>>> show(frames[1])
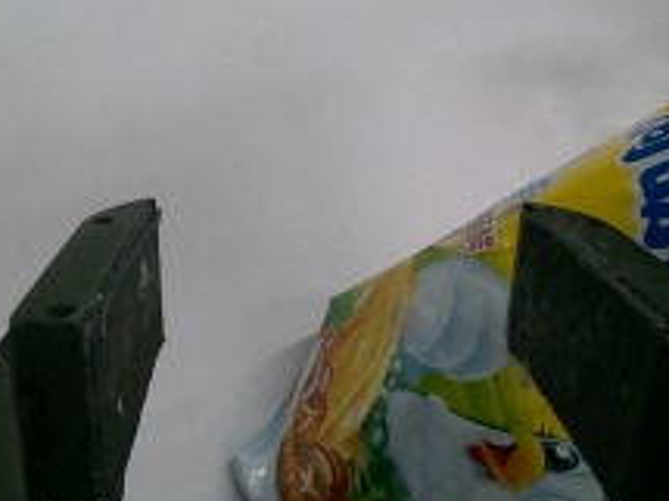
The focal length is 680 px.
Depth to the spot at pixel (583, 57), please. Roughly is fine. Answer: 15 inches
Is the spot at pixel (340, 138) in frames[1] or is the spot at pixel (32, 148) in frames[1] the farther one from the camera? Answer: the spot at pixel (340, 138) in frames[1]
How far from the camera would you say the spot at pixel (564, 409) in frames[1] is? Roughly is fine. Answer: 4 inches
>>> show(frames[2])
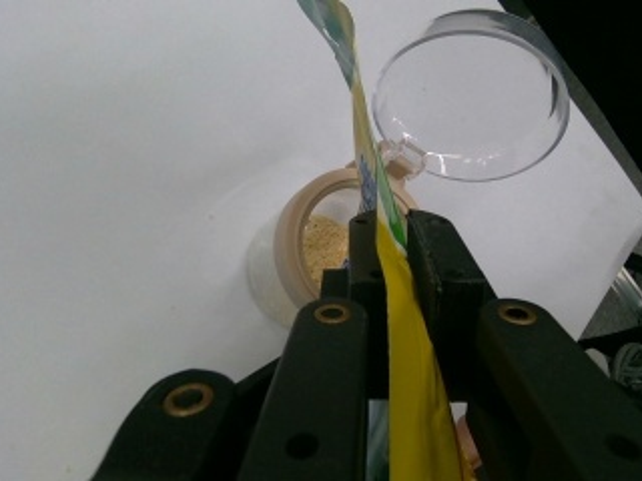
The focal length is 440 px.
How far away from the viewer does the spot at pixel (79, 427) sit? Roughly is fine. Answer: 9 inches
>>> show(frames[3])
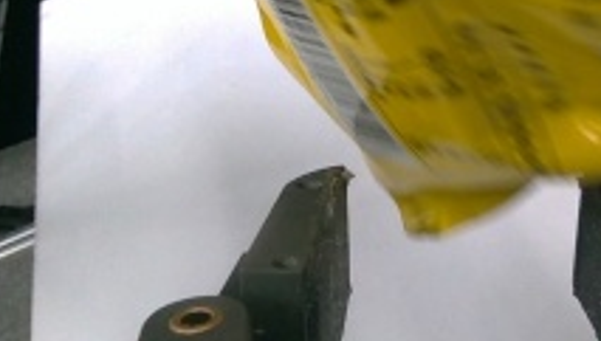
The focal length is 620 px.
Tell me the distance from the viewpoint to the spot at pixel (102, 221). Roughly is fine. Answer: 10 inches
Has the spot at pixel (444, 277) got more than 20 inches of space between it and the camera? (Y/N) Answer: N
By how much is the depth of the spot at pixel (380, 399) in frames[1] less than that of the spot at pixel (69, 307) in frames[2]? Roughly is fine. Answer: 4 inches
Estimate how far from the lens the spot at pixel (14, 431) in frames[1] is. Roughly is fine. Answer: 2 inches
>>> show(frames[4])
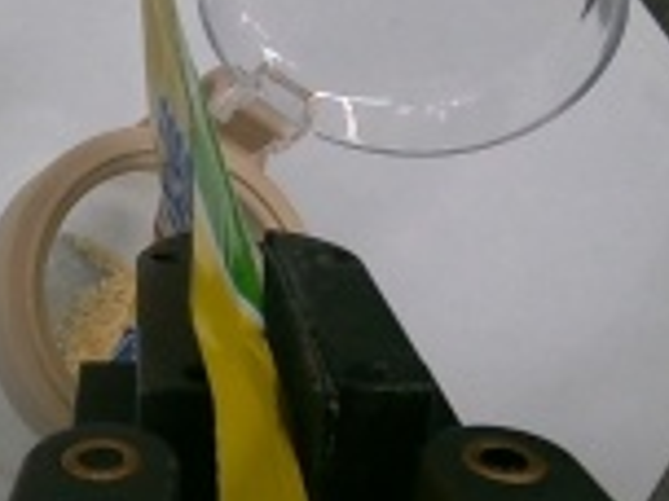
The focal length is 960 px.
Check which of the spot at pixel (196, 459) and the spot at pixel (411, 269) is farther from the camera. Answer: the spot at pixel (411, 269)
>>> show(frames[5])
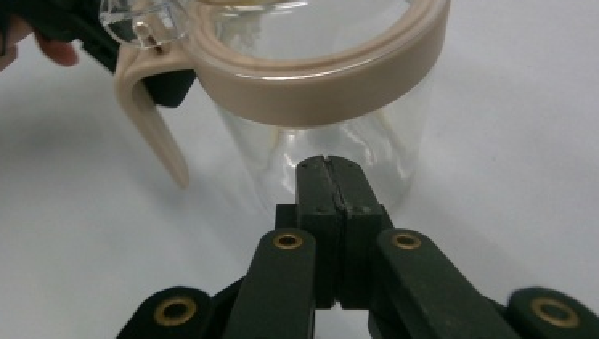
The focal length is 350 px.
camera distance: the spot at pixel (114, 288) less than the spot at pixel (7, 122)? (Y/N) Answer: Y
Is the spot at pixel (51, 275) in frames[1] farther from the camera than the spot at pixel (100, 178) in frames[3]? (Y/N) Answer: N
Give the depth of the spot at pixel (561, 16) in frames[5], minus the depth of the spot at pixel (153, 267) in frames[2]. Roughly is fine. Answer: -2 inches
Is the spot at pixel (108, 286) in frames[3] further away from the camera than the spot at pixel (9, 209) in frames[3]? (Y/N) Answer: N
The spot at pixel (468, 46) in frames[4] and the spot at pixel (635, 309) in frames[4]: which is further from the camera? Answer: the spot at pixel (635, 309) in frames[4]
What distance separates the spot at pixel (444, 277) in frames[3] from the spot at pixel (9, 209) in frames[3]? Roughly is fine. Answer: 48 inches
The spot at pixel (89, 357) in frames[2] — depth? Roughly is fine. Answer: 10 inches
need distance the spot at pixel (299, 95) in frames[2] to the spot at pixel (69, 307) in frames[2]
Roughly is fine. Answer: 8 inches
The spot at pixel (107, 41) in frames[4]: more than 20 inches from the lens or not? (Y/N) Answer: N
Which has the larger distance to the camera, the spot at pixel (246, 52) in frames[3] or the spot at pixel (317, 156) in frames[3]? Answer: the spot at pixel (246, 52) in frames[3]
